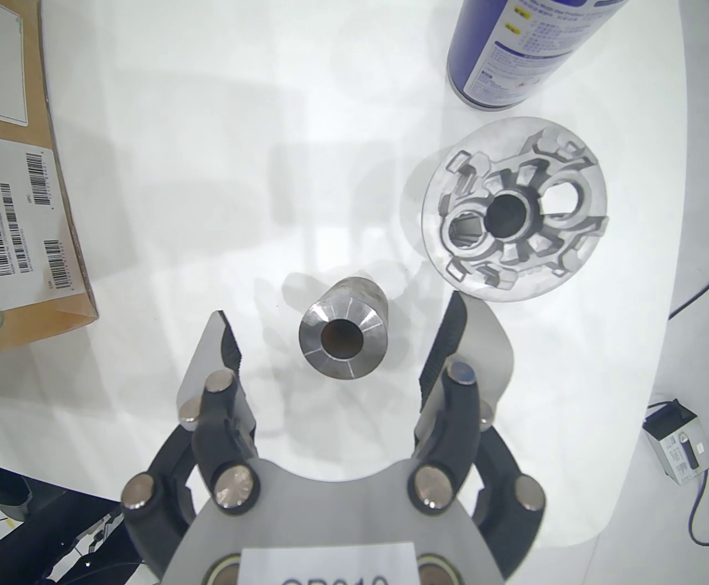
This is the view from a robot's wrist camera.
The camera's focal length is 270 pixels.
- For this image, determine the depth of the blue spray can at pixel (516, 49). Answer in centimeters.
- 7.8 centimeters
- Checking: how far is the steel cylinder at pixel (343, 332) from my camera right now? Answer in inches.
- 4.5 inches
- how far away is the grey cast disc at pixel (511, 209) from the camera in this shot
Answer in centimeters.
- 8.9 centimeters
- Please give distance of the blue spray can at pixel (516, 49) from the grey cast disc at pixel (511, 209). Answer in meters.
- 0.052 meters
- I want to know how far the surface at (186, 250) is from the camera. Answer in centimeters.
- 16.9 centimeters
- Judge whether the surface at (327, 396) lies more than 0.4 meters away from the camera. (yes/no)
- No
